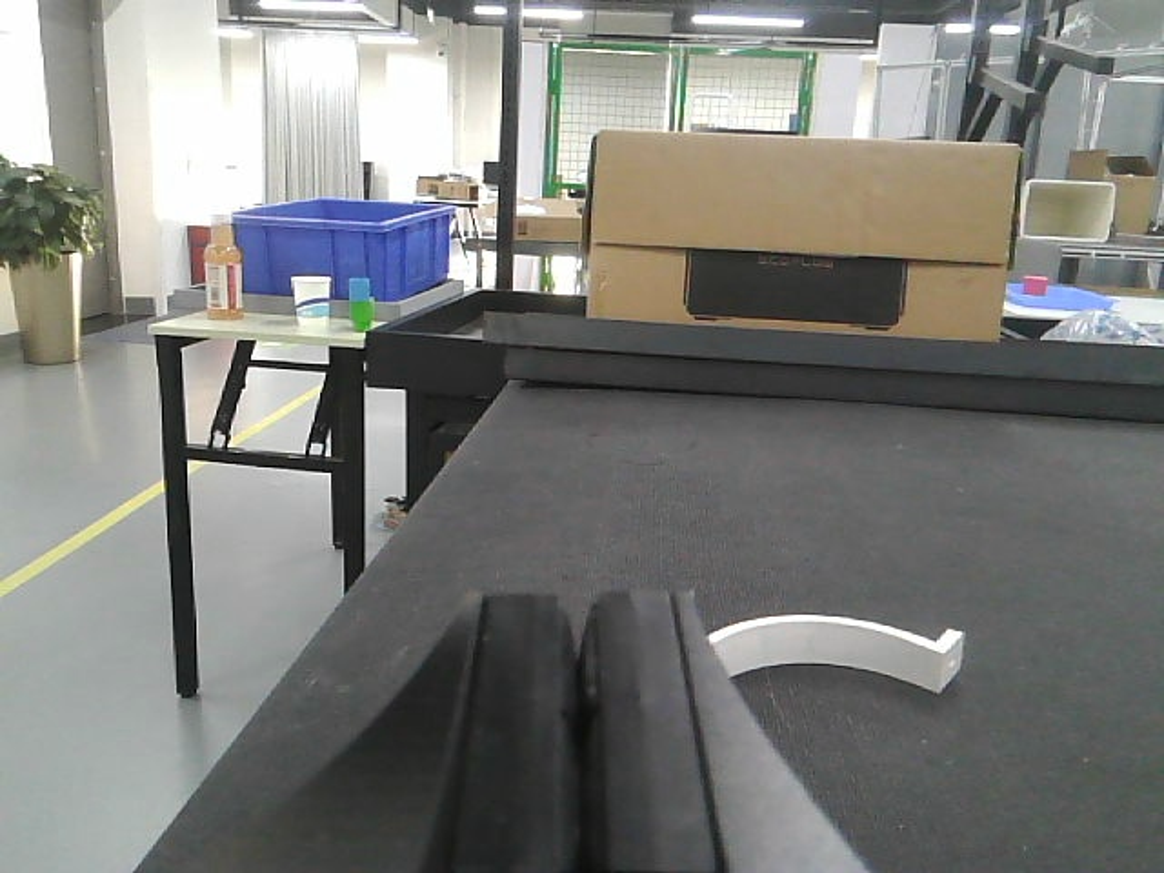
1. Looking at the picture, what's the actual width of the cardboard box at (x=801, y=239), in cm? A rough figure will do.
Approx. 22 cm
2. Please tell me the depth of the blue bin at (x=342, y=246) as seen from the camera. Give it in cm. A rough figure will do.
Approx. 186 cm
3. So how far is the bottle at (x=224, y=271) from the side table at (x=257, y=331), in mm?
Approx. 166 mm
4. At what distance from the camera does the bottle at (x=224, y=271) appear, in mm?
Approx. 1778 mm
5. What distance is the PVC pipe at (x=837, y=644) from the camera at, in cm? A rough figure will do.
Approx. 47 cm
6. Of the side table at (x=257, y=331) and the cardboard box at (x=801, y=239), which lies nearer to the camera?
The cardboard box
